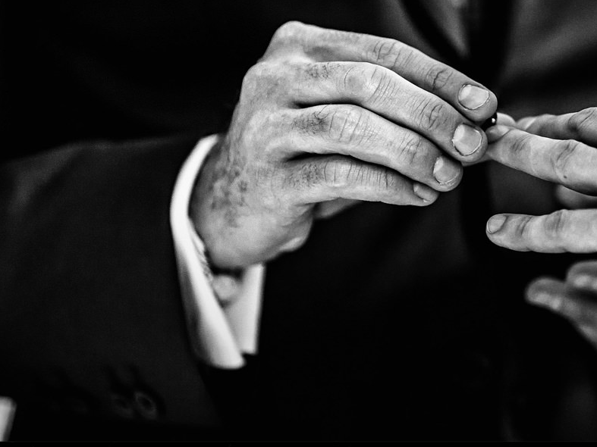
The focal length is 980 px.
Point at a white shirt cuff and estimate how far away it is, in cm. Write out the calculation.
Position in the image: (198, 291)
Edges: (184, 162), (232, 367)
Apparent span = sqrt((232 - 184)**2 + (367 - 162)**2) = 211 px
Actual span ~ 11.0 cm
Depth = focal length * actual span / apparent span = 980 * 11.0 / 211 = 51.1 cm
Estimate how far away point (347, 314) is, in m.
0.580
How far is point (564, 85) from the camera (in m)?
0.625
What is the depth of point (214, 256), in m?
0.505
